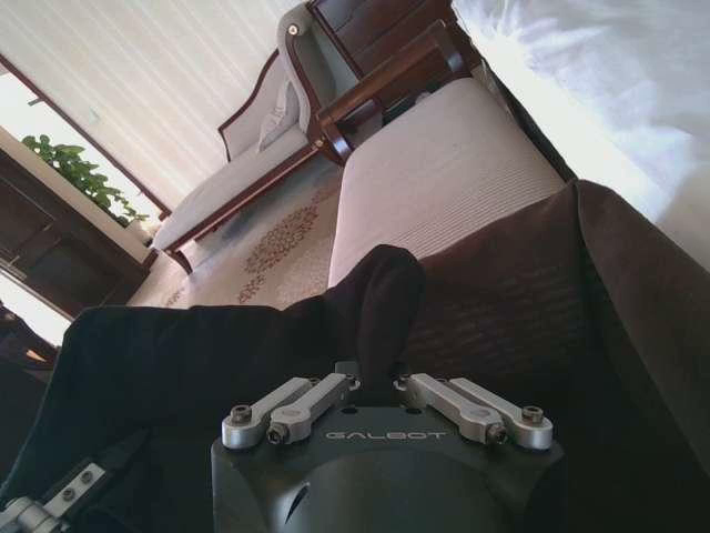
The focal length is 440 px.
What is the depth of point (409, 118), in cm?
127.5
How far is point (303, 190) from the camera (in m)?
3.056
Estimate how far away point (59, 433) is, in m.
0.252
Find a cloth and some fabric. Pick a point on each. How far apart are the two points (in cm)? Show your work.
Cloth: pixel (568, 308), depth: about 30.9 cm
Fabric: pixel (452, 167), depth: about 91.3 cm
Gap in the image plane: about 25.0 cm
Depth gap = 91.3 - 30.9 = 60.4 cm
Total distance = sqrt(gap in the image plane^2 + depth gap^2) = sqrt(25.0^2 + 60.4^2) = 65.4 cm
